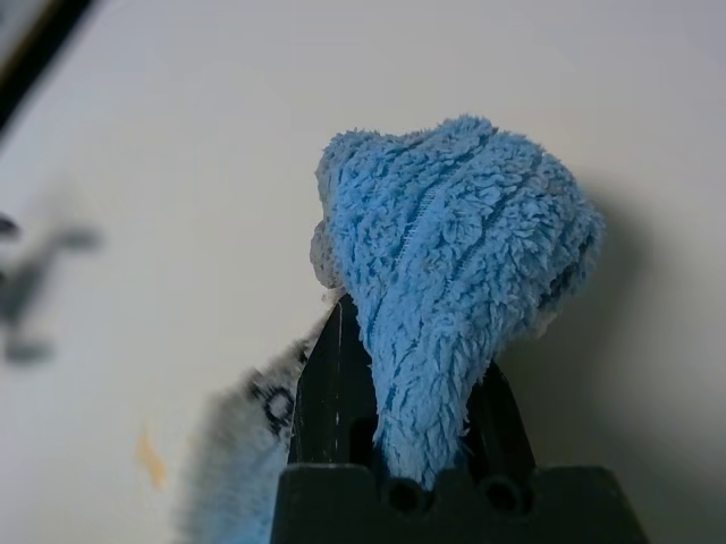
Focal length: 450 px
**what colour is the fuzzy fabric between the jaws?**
light blue

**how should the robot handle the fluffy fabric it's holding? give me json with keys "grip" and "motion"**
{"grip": "firm enough that it doesn't slip out, it won't break", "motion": "lift it clear of the surface and move slowly so it doesn't snag"}

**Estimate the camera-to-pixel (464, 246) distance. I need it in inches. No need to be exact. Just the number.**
3

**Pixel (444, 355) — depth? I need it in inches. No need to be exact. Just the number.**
3

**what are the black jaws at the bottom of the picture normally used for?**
gripping and holding things

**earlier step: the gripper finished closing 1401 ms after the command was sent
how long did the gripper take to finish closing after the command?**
1401 ms

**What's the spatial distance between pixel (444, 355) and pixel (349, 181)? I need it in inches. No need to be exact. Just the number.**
2

